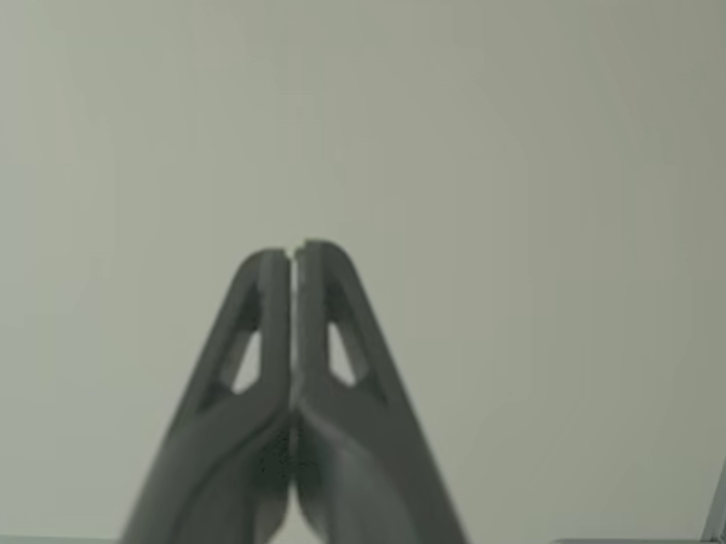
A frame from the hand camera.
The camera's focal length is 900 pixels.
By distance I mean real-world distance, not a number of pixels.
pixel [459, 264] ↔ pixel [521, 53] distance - 19.0 cm.
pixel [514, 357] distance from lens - 83.9 cm.
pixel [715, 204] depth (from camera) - 77.3 cm.
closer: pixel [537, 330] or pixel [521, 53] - Pixel [521, 53].
